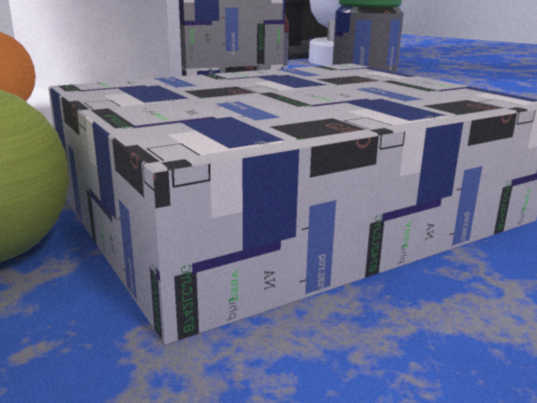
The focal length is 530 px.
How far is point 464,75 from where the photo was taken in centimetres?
72.7

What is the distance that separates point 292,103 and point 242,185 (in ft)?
0.269

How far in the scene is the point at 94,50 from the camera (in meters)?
0.444

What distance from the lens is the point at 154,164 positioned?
15.5cm

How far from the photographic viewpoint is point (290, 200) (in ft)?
0.589

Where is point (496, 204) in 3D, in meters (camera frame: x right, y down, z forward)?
(0.106, 0.001, 0.246)

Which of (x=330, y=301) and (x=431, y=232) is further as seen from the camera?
(x=431, y=232)

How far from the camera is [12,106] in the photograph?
0.201 meters

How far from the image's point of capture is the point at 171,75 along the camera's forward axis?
383 mm

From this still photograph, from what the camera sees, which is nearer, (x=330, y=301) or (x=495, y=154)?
(x=330, y=301)

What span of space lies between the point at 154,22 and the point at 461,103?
9.15 inches

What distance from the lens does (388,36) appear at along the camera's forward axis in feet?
1.521

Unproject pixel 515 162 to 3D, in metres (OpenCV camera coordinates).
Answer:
(0.113, -0.018, 0.243)

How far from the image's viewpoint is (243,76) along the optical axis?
1.001 ft

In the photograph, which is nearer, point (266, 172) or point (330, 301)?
point (266, 172)

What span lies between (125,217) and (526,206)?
192 millimetres

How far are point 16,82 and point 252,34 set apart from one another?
18.3cm
